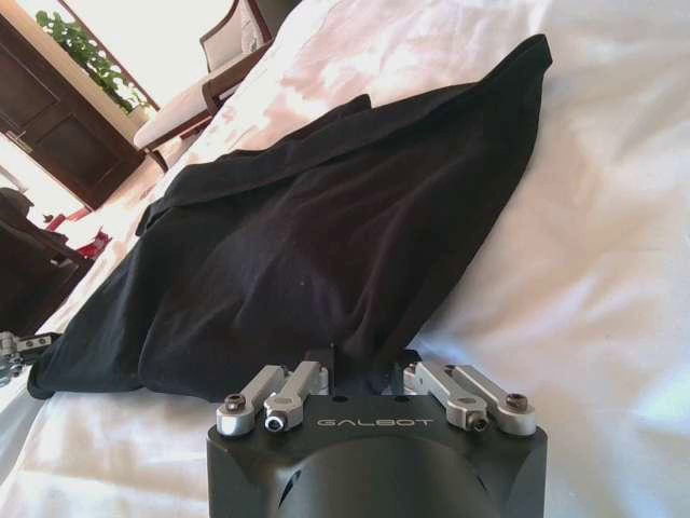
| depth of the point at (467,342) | 200mm |
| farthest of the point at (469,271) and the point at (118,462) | the point at (118,462) |
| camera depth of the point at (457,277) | 225mm |
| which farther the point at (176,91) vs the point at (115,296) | the point at (176,91) |
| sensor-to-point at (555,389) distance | 165mm |
